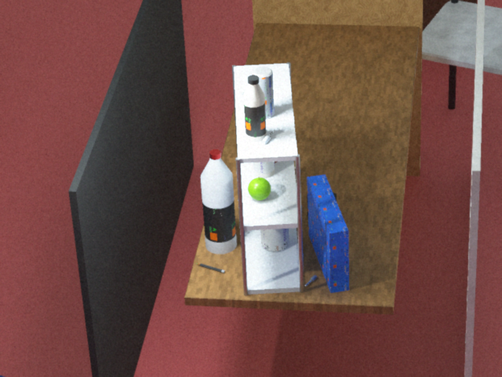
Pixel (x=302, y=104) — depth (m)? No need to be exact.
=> 5.3 metres
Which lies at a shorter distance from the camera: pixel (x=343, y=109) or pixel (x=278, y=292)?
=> Pixel (x=278, y=292)
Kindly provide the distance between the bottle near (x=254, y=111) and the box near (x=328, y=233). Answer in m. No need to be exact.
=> 0.4 metres
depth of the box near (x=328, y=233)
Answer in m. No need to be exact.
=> 4.4 metres
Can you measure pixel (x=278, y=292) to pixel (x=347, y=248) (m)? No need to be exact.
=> 0.2 metres
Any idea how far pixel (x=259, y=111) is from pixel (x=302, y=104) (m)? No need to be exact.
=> 1.1 metres
